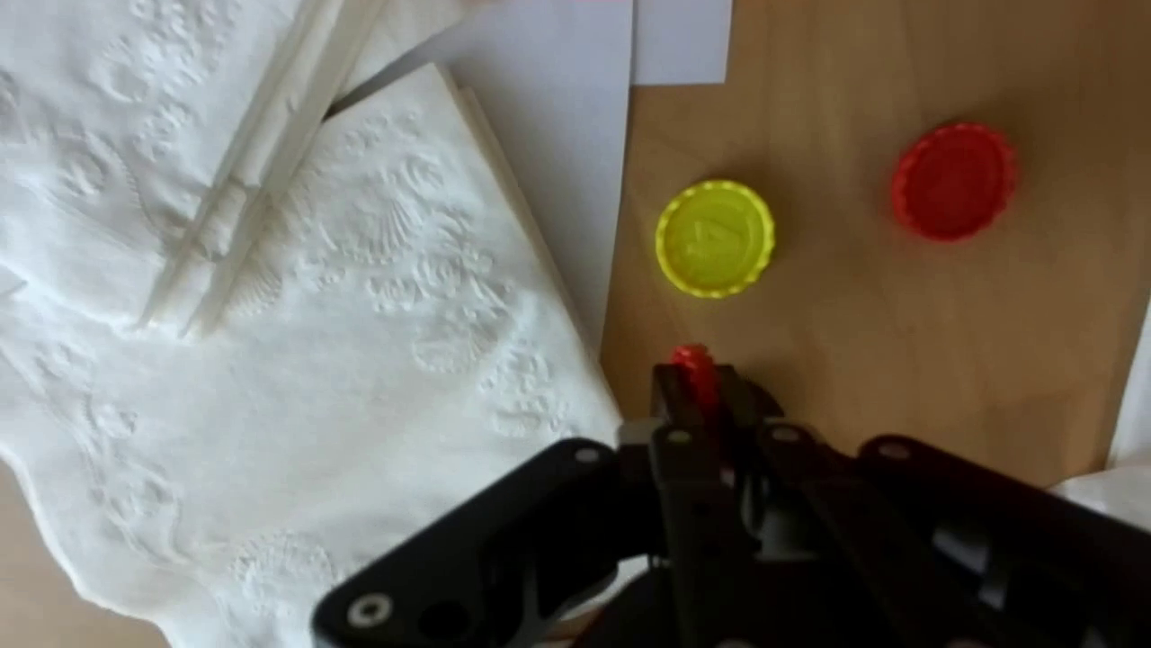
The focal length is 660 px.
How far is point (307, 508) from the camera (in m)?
0.188
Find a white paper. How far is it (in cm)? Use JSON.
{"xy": [681, 59], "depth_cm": 16.5}
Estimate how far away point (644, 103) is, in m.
0.168
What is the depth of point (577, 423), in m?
0.186
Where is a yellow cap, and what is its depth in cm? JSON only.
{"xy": [717, 226], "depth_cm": 17.4}
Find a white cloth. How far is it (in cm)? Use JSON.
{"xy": [234, 460], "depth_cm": 17.9}
